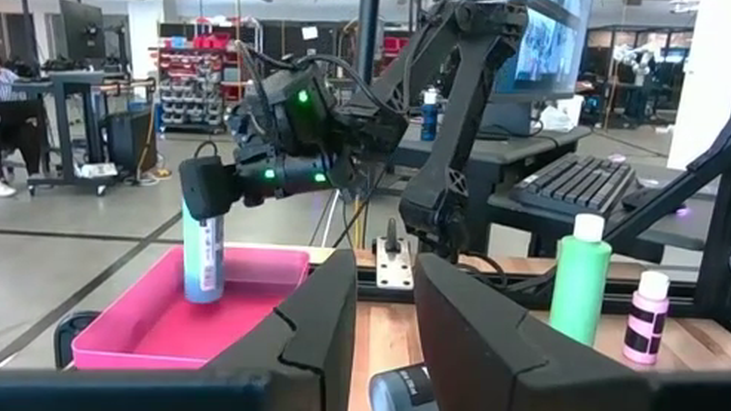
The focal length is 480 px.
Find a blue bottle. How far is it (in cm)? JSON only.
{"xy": [205, 278], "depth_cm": 60.2}
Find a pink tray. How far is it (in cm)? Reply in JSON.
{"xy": [157, 331], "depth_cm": 55.9}
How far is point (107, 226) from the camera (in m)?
3.141
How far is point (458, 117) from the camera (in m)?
0.616
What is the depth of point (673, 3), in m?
4.709
